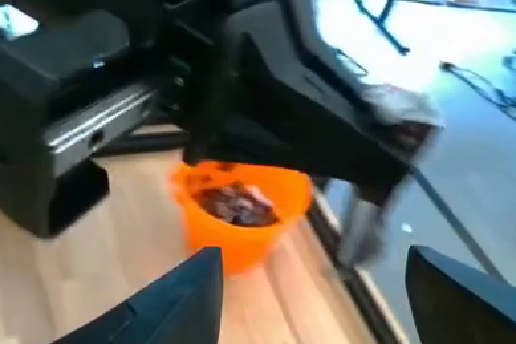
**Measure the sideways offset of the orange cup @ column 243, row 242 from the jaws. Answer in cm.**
5 cm to the left

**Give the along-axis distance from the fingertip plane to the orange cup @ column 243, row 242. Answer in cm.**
around 31 cm

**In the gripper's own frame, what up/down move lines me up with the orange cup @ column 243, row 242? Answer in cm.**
15 cm down

